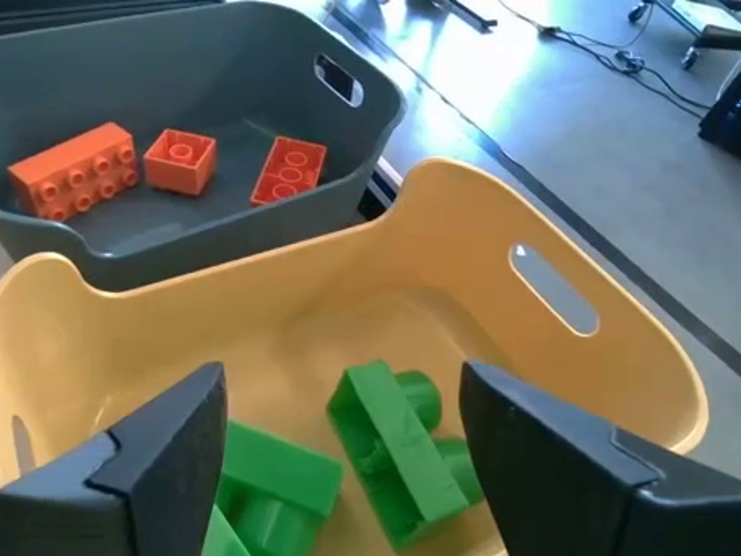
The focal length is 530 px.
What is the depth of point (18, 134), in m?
0.279
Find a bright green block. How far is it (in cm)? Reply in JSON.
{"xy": [280, 478], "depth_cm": 17.9}
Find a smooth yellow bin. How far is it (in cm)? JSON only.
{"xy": [403, 291], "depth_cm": 26.7}
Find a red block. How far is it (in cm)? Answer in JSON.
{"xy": [291, 173], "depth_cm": 30.2}
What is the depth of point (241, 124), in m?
0.357
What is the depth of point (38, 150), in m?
0.291
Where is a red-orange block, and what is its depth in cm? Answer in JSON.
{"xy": [70, 178], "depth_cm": 27.2}
